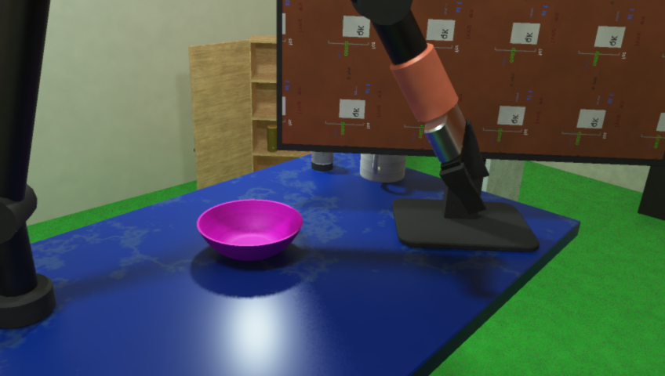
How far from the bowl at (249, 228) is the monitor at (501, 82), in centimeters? 44.2
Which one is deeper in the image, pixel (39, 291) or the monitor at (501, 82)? monitor at (501, 82)
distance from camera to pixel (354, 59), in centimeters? 80.2
